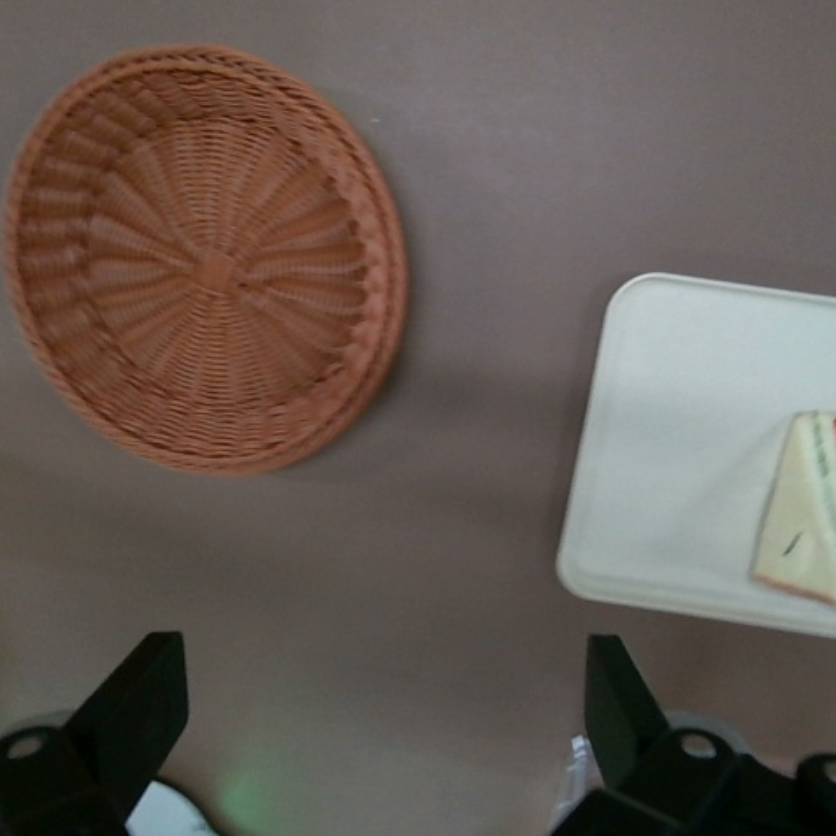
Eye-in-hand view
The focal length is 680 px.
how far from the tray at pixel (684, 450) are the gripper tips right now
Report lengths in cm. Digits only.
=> 42.1
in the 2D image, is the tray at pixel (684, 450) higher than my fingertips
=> yes
